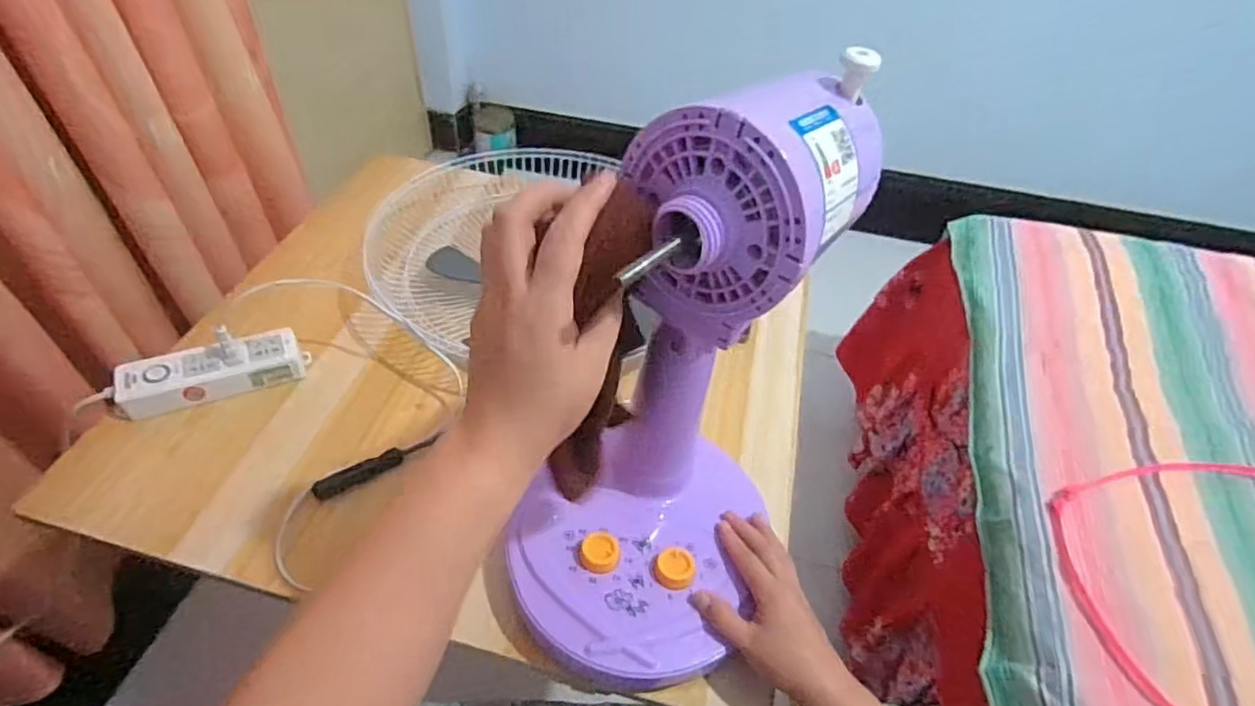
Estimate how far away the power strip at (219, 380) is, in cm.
65.0
